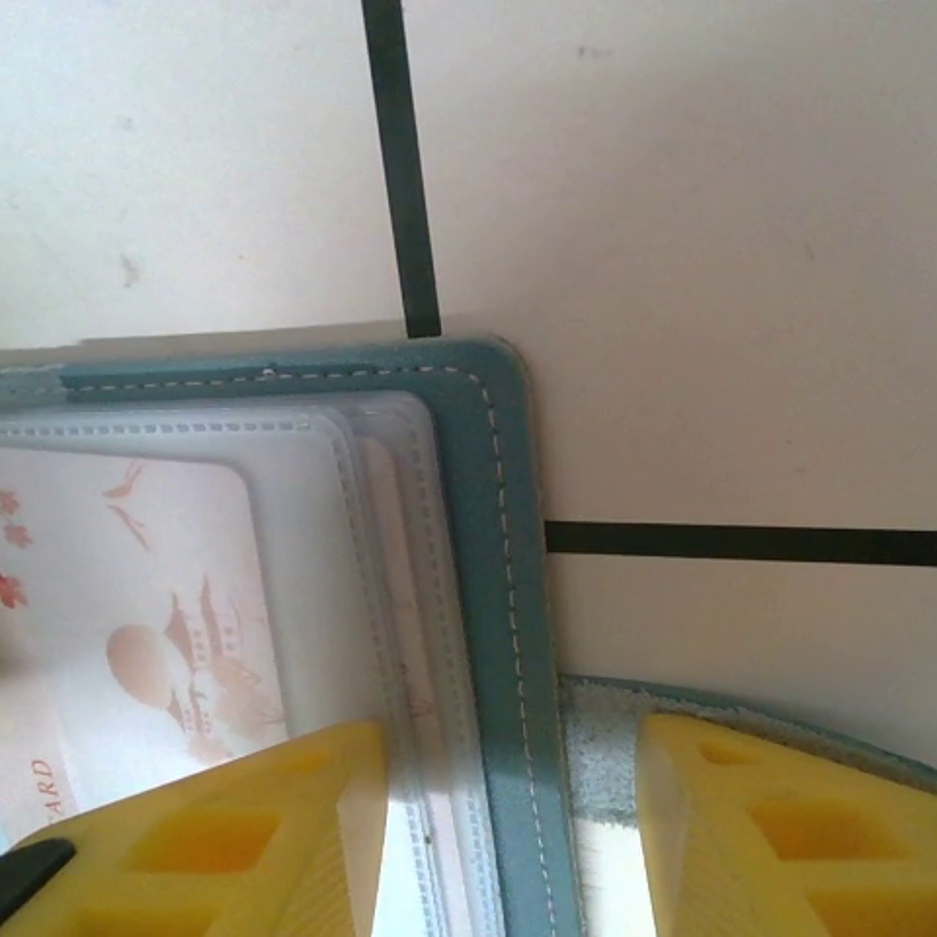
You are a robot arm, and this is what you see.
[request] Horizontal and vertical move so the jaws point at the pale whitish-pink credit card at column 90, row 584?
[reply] 5 centimeters left; 2 centimeters up
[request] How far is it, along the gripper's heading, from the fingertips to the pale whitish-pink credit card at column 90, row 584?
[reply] 1 centimeter
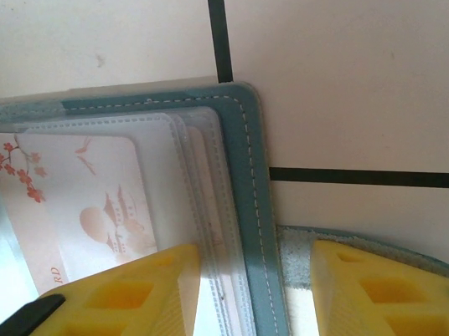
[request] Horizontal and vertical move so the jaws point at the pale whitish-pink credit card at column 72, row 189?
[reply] 5 centimeters left; 2 centimeters up
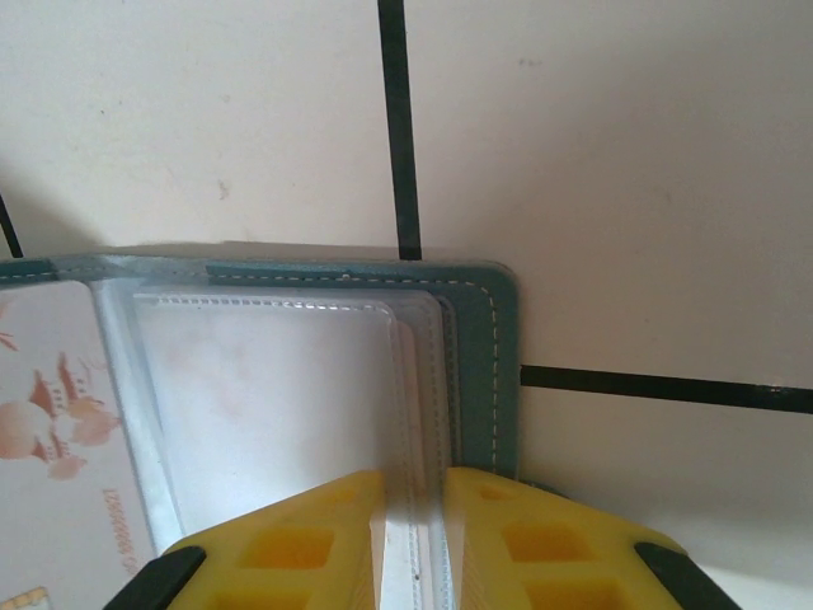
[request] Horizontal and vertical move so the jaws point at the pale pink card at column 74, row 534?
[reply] 7 centimeters left; 2 centimeters down
